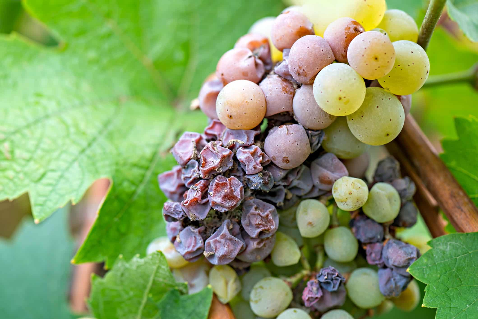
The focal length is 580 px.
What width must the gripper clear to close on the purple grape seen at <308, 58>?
1.3 centimetres.
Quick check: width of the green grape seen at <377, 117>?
1.4 centimetres.
